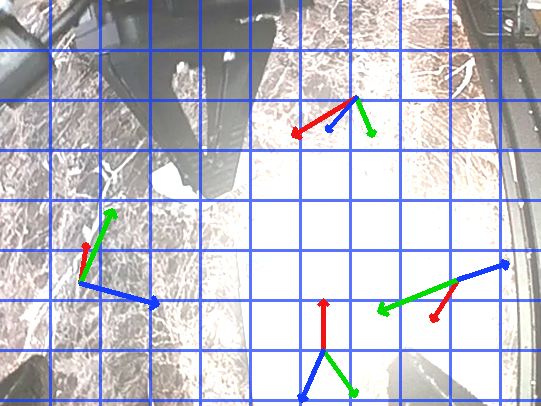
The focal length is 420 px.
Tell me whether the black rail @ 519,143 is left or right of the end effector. right
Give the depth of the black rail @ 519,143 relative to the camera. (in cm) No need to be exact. 27
